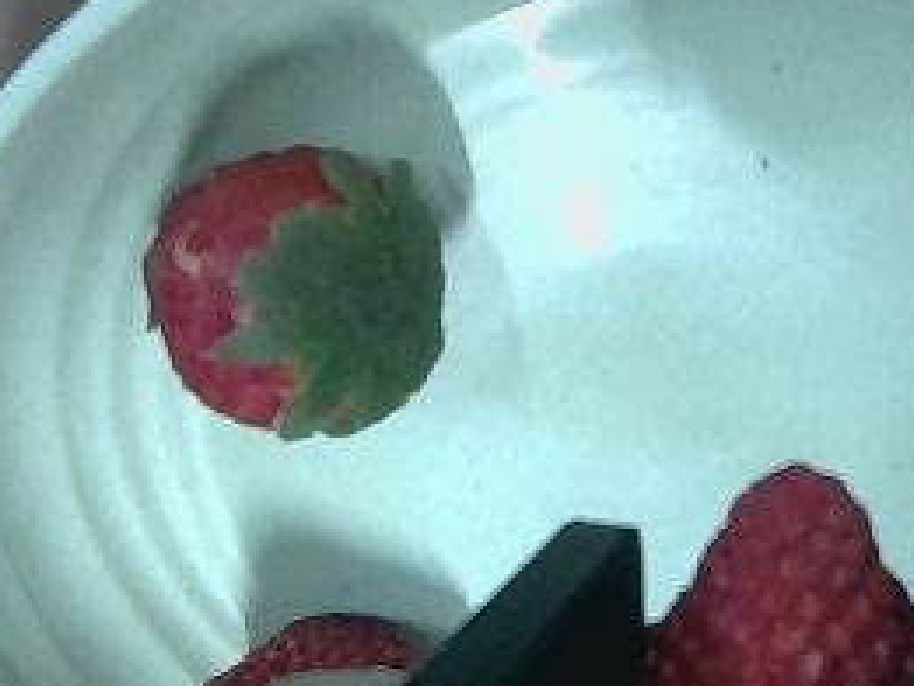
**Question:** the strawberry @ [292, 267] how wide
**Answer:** 1.2 in.

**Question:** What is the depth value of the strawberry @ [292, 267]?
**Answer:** 6.4 in.

